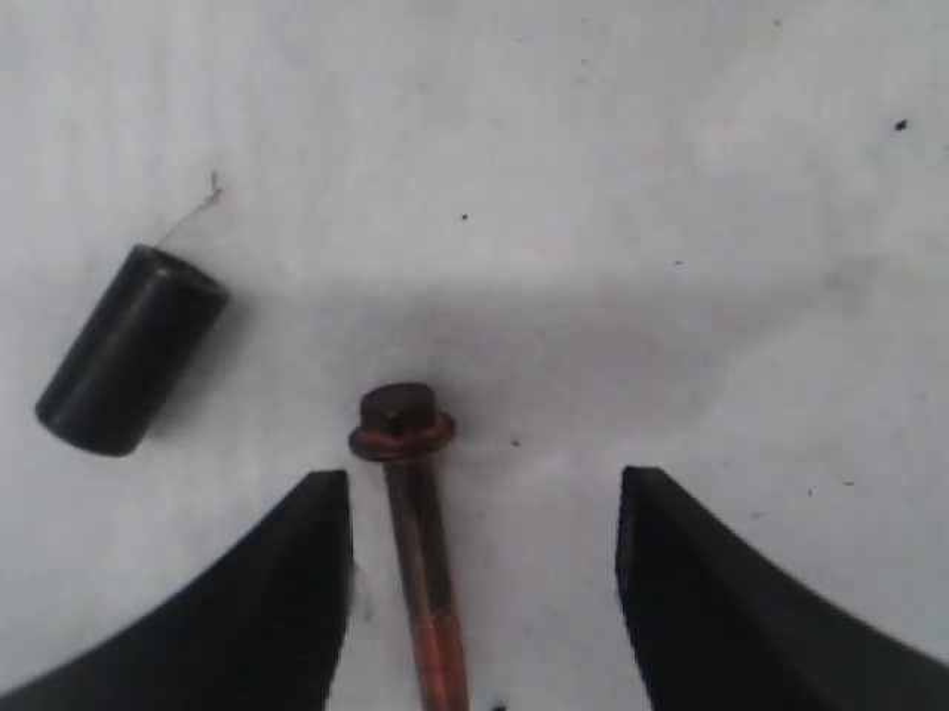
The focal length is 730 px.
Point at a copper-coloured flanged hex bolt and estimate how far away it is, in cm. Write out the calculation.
Pixel: (418, 563)
Endpoints: (399, 384), (414, 661)
Span in pixels = sqrt((414 - 399)**2 + (661 - 384)**2) = 277 px
True span ~ 5.6 cm
Distance from the camera = focal length * true span / span in pixels = 730 * 5.6 / 277 = 14.8 cm
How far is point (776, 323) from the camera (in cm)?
15.6
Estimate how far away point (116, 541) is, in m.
0.141
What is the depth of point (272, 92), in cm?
13.2
